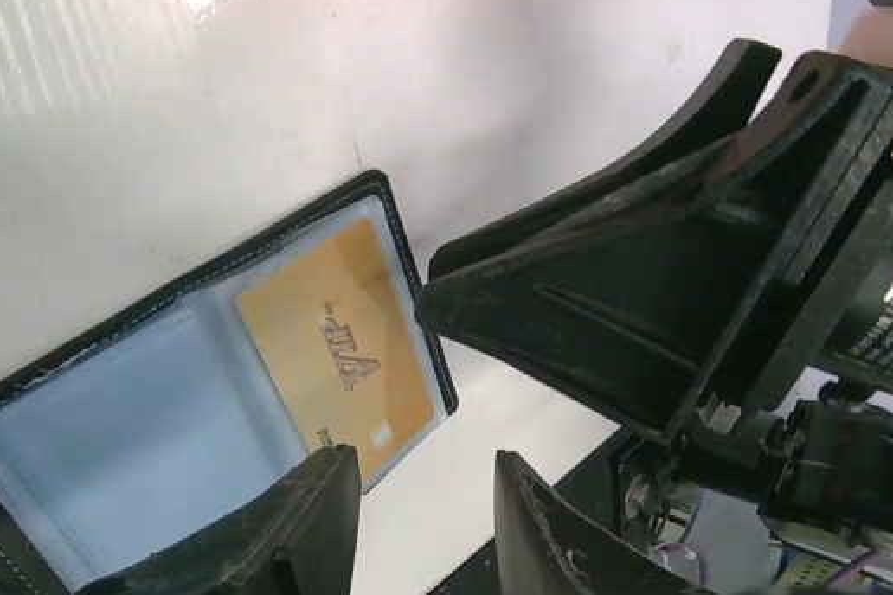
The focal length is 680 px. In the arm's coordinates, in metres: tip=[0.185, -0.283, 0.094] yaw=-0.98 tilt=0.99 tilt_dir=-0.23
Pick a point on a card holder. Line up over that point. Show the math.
Card holder: at (288, 350)
Going straight down, the gripper lands at: (236, 389)
Gap right in the picture ≈ 0.018 m
Gap up in the picture ≈ 0.009 m
Picture right, in the arm's axes = (cos(yaw), sin(yaw)) = (cos(-0.98), sin(-0.98)) = (0.557, -0.830)
Picture up, in the arm's axes = (-sin(yaw), cos(yaw)) = (0.830, 0.557)
Move = gap right × picture right + gap up × picture up = 0.018 × (0.557, -0.830) + 0.009 × (0.830, 0.557) = (0.017, -0.010) m
New position = tip + move = (0.185, -0.283) + (0.017, -0.010) = (0.202, -0.293) m
Length of the move = √(0.017² + (-0.010)²) = 0.01972 m
Lined up already (within 0.02 m)? 0.01972 < 0.02, so yes
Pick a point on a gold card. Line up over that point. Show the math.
Gold card: at (326, 320)
Going straight down, the gripper lands at: (236, 389)
Gap right in the picture ≈ 0.033 m
Gap up in the picture ≈ 0.017 m
Picture right, in the arm's axes = (cos(yaw), sin(yaw)) = (cos(-0.98), sin(-0.98)) = (0.557, -0.830)
Picture up, in the arm's axes = (-sin(yaw), cos(yaw)) = (0.830, 0.557)
Move = gap right × picture right + gap up × picture up = 0.033 × (0.557, -0.830) + 0.017 × (0.830, 0.557) = (0.032, -0.018) m
New position = tip + move = (0.185, -0.283) + (0.032, -0.018) = (0.217, -0.301) m
Length of the move = √(0.032² + (-0.018)²) = 0.037 m
Lined up already (within 0.02 m)? 0.037 ≥ 0.02, so no
